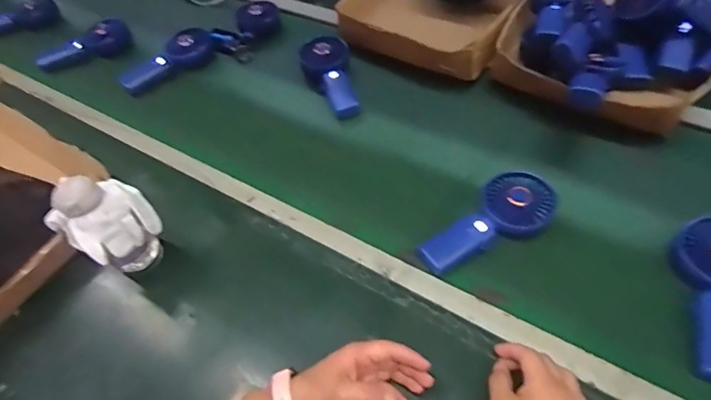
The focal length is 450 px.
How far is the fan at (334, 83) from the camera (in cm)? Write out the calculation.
Edge pixels: (321, 36), (340, 119)
Actual span ≈ 14.9 cm
Span in the image = √((340 − 321)² + (119 − 36)²) = 85 px
Distance = focal length × actual span ÷ span in the image = 450 × 14.9 ÷ 85 = 78.9 cm
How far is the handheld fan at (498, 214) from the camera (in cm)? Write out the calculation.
Edge pixels: (417, 251), (556, 192)
Actual span ≈ 18.8 cm
Span in the image = √((556 − 417)² + (251 − 192)²) = 151 px
Distance = focal length × actual span ÷ span in the image = 450 × 18.8 ÷ 151 = 56.0 cm
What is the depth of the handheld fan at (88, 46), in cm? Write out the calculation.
Edge pixels: (42, 70), (125, 23)
Actual span ≈ 19.1 cm
Span in the image = √((125 − 42)² + (70 − 23)²) = 95 px
Distance = focal length × actual span ÷ span in the image = 450 × 19.1 ÷ 95 = 90.5 cm
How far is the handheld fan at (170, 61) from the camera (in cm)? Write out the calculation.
Edge pixels: (119, 82), (213, 39)
Actual span ≈ 19.4 cm
Span in the image = √((213 − 119)² + (82 − 39)²) = 103 px
Distance = focal length × actual span ÷ span in the image = 450 × 19.4 ÷ 103 = 84.8 cm
